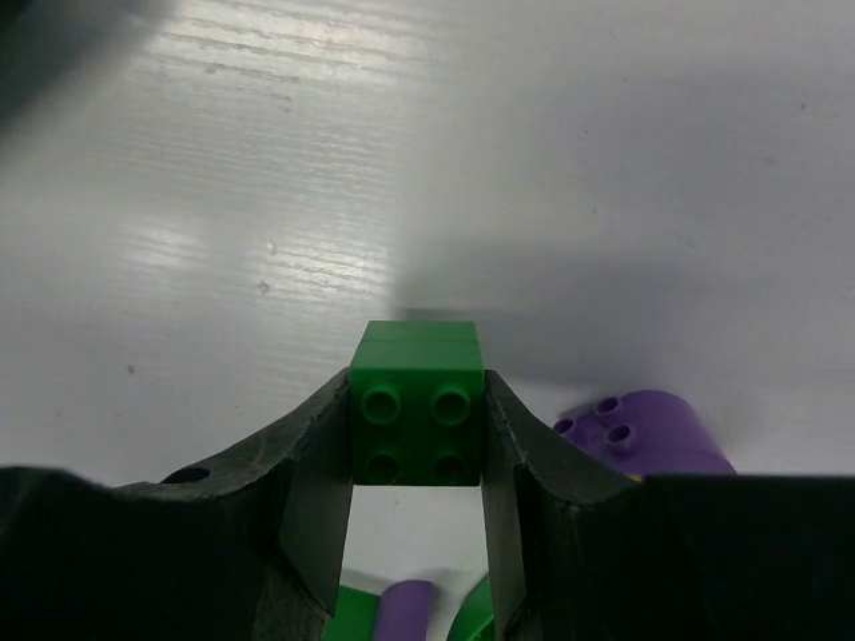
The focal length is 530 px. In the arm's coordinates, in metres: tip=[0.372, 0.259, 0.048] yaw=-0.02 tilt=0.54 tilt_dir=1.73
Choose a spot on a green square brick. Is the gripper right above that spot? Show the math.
Green square brick: at (417, 414)
Where the gripper would land: (419, 382)
Error right in the image ≈ 0.003 m
Error up in the image ≈ 0.002 m
Image right, in the arm's axes = (cos(yaw), sin(yaw)) = (cos(-0.02), sin(-0.02)) = (1.000, -0.020)
Image up, in the arm's axes = (-sin(yaw), cos(yaw)) = (0.020, 1.000)
Move = error right · image right + error up · image up = 0.003 · (1.000, -0.020) + 0.002 · (0.020, 1.000) = (0.003, 0.002) m
New position = tip + move = (0.372, 0.259) + (0.003, 0.002) = (0.375, 0.261) m
Distance to move = √(0.003² + 0.002²) = 0.004 m
Lined up (within 0.02 m)? 0.004 < 0.02, so yes
